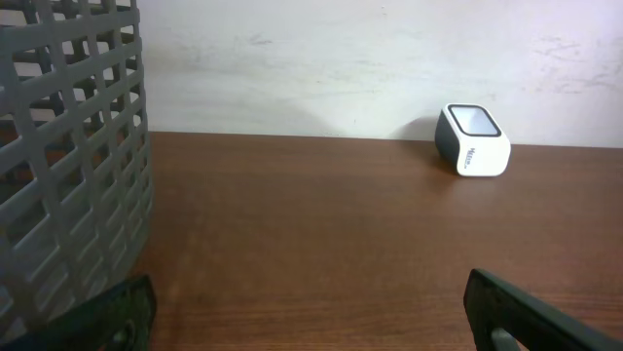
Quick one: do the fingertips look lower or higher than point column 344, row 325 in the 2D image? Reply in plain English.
In the 2D image, the fingertips appear higher than point column 344, row 325.
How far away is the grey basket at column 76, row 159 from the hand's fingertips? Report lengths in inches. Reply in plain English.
Close to 6.8 inches.
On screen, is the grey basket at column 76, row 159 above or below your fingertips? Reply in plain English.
The grey basket at column 76, row 159 appears above the fingertips in the frame.
